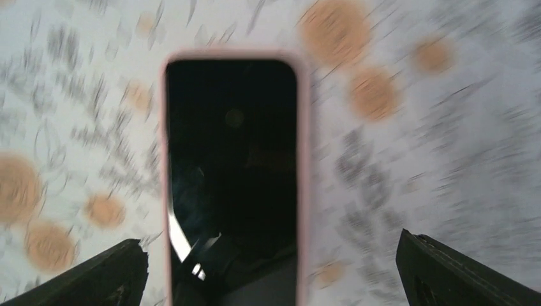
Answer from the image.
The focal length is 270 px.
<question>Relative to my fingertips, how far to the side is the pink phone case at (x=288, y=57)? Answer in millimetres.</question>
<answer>5 mm to the right.</answer>
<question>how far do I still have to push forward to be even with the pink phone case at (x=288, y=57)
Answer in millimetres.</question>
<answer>Approx. 88 mm.</answer>
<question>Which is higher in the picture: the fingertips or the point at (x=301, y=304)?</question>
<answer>The fingertips.</answer>
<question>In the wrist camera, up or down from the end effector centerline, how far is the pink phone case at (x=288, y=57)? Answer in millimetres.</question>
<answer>56 mm up.</answer>
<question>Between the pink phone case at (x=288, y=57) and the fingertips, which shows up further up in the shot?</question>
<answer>The pink phone case at (x=288, y=57).</answer>
